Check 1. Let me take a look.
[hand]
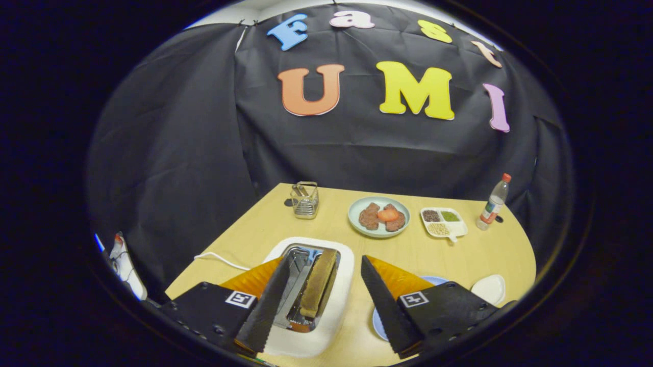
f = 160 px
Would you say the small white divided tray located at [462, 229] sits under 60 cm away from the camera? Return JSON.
{"answer": true}
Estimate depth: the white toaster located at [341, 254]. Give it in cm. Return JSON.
{"answer_cm": 19.2}
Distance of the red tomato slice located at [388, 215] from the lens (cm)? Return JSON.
{"answer_cm": 48.4}
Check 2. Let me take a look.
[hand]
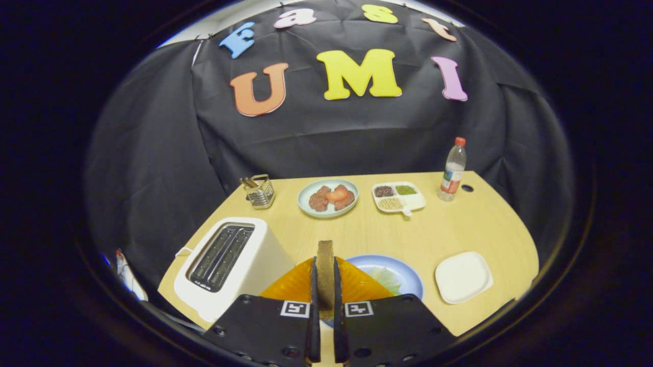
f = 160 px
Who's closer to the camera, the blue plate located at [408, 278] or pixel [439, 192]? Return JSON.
{"answer": "blue plate located at [408, 278]"}
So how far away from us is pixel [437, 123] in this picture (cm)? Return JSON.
{"answer_cm": 61.3}
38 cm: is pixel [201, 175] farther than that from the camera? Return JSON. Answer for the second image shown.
{"answer": true}
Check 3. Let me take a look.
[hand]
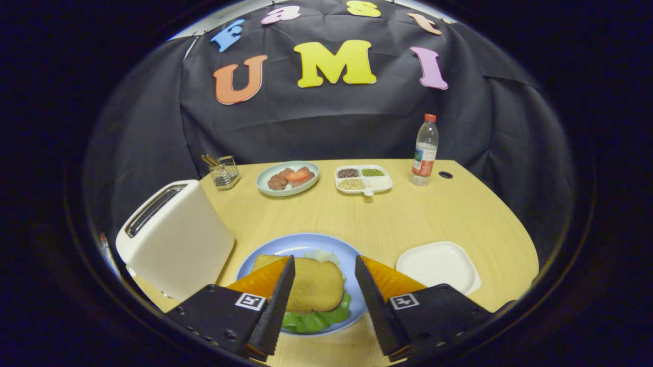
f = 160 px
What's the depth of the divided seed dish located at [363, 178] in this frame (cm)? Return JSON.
{"answer_cm": 46.6}
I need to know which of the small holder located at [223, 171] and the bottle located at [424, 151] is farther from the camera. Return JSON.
{"answer": "small holder"}
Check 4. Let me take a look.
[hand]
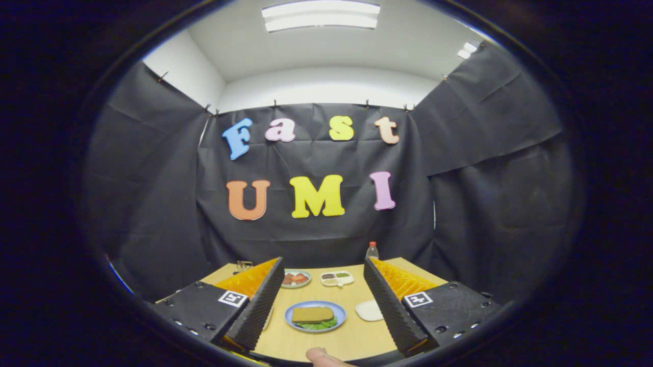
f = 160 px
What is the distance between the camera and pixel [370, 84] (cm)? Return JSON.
{"answer_cm": 142.5}
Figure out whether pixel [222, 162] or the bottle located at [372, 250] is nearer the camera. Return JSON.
{"answer": "bottle located at [372, 250]"}
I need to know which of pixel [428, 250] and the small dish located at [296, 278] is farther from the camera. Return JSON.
{"answer": "pixel [428, 250]"}
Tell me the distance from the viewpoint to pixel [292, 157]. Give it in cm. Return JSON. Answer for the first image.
{"answer_cm": 77.5}
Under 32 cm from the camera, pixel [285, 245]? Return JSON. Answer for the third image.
{"answer": true}
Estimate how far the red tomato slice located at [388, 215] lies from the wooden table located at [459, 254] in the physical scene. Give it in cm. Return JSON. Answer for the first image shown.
{"answer_cm": 27.8}
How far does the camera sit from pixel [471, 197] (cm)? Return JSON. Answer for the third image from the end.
{"answer_cm": 42.8}
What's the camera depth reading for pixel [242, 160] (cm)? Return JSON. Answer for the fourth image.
{"answer_cm": 107.5}
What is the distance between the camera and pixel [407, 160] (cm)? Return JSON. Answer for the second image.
{"answer_cm": 74.1}
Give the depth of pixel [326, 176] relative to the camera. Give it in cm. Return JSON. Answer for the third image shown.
{"answer_cm": 53.5}
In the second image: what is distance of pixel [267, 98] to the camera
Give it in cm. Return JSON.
{"answer_cm": 63.4}
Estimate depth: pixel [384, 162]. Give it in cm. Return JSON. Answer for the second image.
{"answer_cm": 75.9}
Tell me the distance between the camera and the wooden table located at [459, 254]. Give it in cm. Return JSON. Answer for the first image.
{"answer_cm": 30.8}
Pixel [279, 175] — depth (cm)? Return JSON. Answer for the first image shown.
{"answer_cm": 85.3}
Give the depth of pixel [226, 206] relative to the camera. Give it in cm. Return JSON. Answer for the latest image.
{"answer_cm": 98.0}
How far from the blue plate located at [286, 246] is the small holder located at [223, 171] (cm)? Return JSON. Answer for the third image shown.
{"answer_cm": 38.3}
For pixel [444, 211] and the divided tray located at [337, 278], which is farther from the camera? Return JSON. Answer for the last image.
{"answer": "pixel [444, 211]"}
